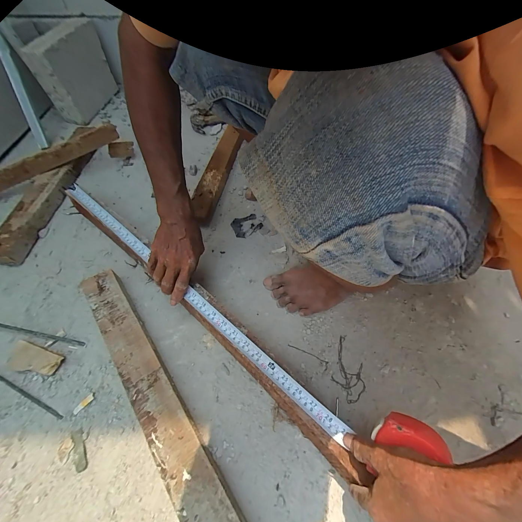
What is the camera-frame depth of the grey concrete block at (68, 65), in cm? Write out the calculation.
Edges: (48, 30), (101, 110)
Actual size across the view: about 32.5 cm
Size in pixels = sqrt((101 - 48)^2 + (110 - 30)^2) = 96 px
Focal length: about 240 px
Distance = focal length * actual size / size in pixels = 240 * 32.5 / 96 = 81.2 cm
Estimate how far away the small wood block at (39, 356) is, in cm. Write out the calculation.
Edges: (11, 352), (57, 370)
Actual size across the view: about 8.7 cm
Size in pixels = sqrt((57 - 11)^2 + (370 - 352)^2) = 49 px
Distance = focal length * actual size / size in pixels = 240 * 8.7 / 49 = 42.6 cm
